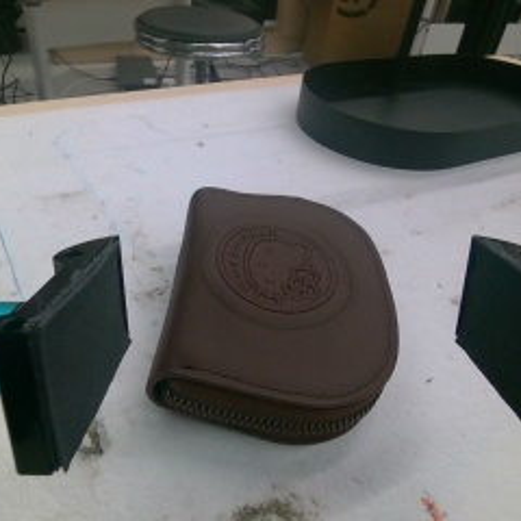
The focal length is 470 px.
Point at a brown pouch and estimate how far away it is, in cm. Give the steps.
Location: (278, 350)
Opposite edges: (171, 292), (395, 345)
Apparent size = √((395 - 171)² + (345 - 292)²) = 230 px
True size ≈ 8.3 cm
Distance from the camera = focal length × true size / apparent size = 470 × 8.3 / 230 = 17.0 cm
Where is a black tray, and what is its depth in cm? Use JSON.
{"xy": [420, 113], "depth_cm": 43.9}
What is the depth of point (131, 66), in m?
2.206
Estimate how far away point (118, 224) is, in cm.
25.7
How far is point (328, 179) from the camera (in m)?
0.321
